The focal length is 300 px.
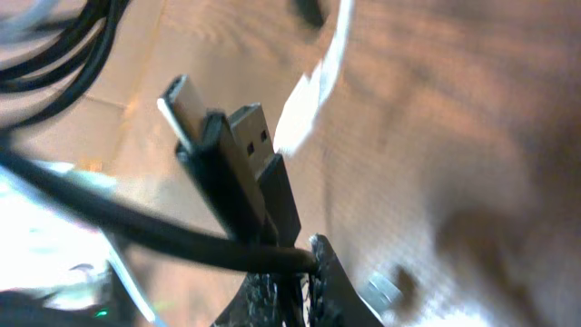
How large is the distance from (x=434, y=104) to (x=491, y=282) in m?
0.07

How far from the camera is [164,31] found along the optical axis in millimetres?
664

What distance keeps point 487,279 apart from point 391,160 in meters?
0.06

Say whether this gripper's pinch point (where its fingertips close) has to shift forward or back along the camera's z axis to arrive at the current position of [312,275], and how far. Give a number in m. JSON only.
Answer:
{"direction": "back", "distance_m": 0.023}

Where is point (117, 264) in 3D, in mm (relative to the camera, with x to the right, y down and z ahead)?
(-282, 170, 484)

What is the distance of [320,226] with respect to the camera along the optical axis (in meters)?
0.16

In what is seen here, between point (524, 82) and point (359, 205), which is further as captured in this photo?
point (359, 205)

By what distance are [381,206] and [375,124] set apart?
0.04 m

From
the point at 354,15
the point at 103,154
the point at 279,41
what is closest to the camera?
the point at 354,15

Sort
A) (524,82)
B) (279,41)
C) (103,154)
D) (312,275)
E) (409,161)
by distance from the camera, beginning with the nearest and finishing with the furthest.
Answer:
(312,275)
(524,82)
(409,161)
(279,41)
(103,154)

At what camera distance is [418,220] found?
4.60 inches

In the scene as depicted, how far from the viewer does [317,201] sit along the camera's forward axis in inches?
6.49

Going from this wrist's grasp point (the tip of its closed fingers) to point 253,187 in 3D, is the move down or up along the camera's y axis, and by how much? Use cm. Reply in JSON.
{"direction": "up", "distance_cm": 2.8}

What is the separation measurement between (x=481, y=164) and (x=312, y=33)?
0.469 ft

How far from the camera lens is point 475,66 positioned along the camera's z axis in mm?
112

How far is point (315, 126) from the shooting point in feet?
0.59

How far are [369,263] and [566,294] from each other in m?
0.07

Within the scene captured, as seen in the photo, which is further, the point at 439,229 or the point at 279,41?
the point at 279,41

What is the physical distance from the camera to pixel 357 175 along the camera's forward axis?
0.480ft

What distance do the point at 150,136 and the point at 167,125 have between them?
0.353 ft

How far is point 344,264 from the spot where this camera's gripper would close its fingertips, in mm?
56

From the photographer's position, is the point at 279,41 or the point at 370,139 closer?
the point at 370,139

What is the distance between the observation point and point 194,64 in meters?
0.41

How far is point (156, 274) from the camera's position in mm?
361

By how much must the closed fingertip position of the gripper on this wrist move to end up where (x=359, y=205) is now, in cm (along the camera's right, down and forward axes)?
(3.5, -1.4, 4.6)

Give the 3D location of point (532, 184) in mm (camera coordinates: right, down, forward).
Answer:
(76, 7, 91)

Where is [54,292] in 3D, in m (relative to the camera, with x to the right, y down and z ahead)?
(-0.337, 0.187, 0.420)
